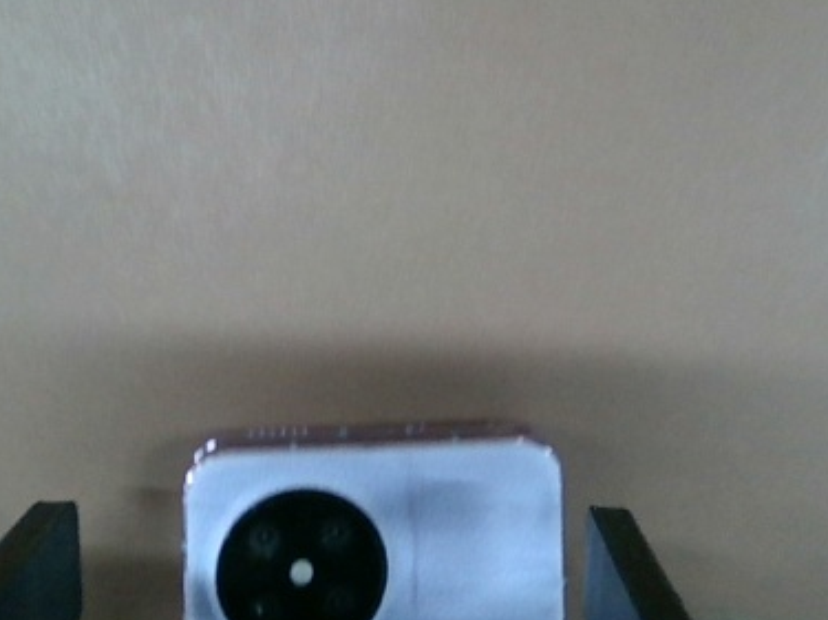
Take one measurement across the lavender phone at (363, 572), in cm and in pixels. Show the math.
Physical size ~ 6.2 cm
Endpoints: (186, 572), (559, 572)
Size in the image = 559 - 186 = 373 px
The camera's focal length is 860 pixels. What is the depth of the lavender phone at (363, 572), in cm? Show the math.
Depth = focal length * physical size / size in the image = 860 * 6.2 / 373 = 14.3 cm
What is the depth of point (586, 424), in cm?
18.2
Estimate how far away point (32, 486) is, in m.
0.171
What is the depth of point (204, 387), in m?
0.175
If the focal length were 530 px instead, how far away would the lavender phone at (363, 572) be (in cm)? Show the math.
Depth = focal length * physical size / size in the image = 530 * 6.2 / 373 = 8.8 cm
